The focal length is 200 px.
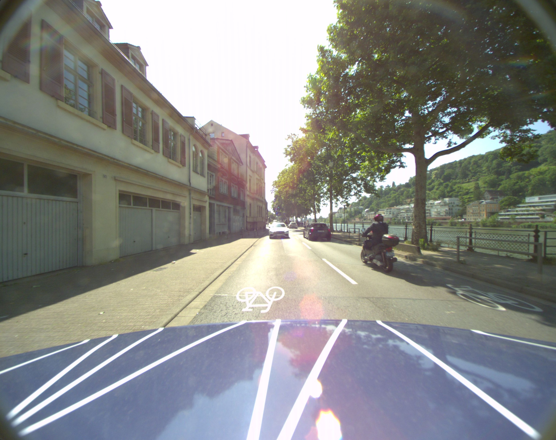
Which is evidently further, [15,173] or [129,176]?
[129,176]

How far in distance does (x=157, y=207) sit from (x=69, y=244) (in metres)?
4.46

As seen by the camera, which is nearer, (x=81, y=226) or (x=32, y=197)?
(x=32, y=197)

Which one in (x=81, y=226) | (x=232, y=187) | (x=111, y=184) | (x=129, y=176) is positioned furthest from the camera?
(x=232, y=187)

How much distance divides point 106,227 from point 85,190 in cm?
142

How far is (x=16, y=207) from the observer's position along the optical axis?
504 centimetres

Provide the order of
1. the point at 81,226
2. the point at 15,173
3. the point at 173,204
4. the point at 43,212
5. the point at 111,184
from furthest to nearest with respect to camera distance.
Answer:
1. the point at 173,204
2. the point at 111,184
3. the point at 81,226
4. the point at 43,212
5. the point at 15,173

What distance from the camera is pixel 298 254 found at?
970 centimetres

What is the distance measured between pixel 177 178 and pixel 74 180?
18.4 feet

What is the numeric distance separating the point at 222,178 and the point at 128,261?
587 inches

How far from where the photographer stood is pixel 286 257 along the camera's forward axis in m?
8.86

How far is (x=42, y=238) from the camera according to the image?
5.59 meters

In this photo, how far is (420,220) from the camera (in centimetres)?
977

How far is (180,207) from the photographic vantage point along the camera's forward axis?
41.5 feet

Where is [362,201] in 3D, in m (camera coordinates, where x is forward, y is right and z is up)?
(27.66, 11.79, 2.97)

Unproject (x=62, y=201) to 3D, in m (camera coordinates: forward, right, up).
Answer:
(6.24, -6.91, 0.66)

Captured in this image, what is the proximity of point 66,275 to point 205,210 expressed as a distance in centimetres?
1027

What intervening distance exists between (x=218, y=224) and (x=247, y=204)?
33.9 ft

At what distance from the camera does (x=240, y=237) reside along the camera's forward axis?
19.4m

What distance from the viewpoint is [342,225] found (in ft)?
95.9

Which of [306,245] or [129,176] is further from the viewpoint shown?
[306,245]

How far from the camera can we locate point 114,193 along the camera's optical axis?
7455 millimetres

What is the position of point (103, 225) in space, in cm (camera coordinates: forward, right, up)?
(706, -634, -11)
